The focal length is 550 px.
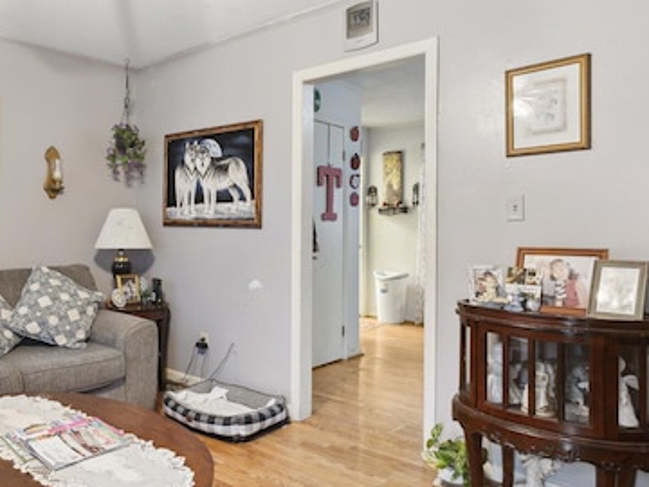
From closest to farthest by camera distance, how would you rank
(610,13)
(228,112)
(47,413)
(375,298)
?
(47,413) < (610,13) < (228,112) < (375,298)

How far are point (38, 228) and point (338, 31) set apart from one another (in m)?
2.39

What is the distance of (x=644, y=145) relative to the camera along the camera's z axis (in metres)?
2.32

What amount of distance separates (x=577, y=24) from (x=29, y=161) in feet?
10.7

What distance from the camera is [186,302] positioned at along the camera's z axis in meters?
3.94

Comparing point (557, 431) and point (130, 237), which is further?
point (130, 237)

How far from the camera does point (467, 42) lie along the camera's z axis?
2.70 metres

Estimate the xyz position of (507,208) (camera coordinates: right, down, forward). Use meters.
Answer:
(0.80, -0.16, 2.61)

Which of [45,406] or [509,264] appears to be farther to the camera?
[509,264]

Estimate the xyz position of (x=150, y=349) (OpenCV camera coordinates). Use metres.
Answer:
(-1.03, 0.62, 3.12)

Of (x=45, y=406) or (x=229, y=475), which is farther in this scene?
(x=229, y=475)

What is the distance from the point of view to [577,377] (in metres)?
2.21

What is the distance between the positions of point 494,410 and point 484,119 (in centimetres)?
129

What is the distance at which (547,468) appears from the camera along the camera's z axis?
241cm

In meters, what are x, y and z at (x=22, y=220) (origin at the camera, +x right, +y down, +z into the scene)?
(-2.08, -0.15, 3.52)

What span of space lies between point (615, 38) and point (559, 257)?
888 mm

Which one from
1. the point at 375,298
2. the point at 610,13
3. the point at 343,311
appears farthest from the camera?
the point at 375,298

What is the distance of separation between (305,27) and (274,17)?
21cm

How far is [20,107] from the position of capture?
3480mm

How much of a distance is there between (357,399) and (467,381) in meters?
1.61

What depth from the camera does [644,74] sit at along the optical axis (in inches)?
91.3

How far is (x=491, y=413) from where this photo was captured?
7.32 feet

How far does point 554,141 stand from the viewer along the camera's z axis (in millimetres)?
2497
